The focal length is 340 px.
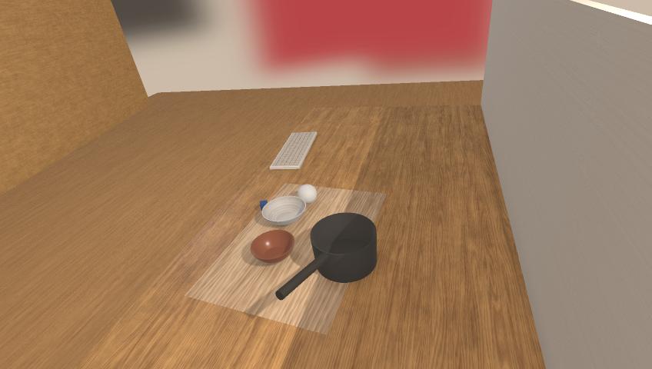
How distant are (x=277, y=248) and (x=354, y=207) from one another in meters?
0.291

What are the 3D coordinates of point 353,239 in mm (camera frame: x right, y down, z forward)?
(78, 158, 990)

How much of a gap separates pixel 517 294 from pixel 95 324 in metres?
2.049

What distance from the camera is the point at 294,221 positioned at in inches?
41.83

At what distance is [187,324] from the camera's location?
80.7cm

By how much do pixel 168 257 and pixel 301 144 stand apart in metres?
1.317

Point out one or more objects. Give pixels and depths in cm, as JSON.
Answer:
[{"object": "pot", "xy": [339, 241], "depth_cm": 98.8}, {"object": "ball", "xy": [307, 193], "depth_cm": 114.3}, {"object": "bowl", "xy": [284, 210], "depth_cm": 115.6}]

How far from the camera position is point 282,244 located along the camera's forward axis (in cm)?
99.9

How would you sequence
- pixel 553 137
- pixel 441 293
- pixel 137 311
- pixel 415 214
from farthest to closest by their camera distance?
1. pixel 415 214
2. pixel 137 311
3. pixel 441 293
4. pixel 553 137

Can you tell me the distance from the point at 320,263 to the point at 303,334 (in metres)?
0.156

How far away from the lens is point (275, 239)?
3.303ft

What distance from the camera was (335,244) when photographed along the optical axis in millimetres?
982

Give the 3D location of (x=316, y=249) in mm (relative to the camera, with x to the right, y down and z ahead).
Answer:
(-24, 159, 844)

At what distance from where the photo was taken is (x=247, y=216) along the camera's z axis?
1.161 meters

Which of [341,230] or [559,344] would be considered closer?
[559,344]

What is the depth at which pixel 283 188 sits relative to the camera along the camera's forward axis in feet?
4.235

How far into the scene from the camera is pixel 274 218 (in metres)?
1.122

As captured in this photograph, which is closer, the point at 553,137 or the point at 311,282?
the point at 553,137
